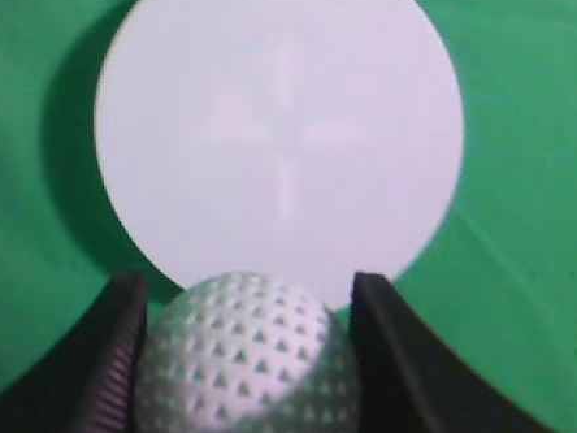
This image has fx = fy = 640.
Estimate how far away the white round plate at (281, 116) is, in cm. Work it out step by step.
True size: about 12.1 cm
Edges: (97, 91), (461, 144)
Size in pixels = sqrt((461 - 97)^2 + (144 - 91)^2) = 368 px
Depth = focal length * true size / size in pixels = 640 * 12.1 / 368 = 21.0 cm
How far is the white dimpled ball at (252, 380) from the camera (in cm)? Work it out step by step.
True size: about 3.4 cm
Edges: (137, 380), (358, 380)
Size in pixels = 358 - 137 = 221 px
Depth = focal length * true size / size in pixels = 640 * 3.4 / 221 = 9.8 cm
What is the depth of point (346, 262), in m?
0.214
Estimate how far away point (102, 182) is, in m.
0.221
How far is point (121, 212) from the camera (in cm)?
21.0
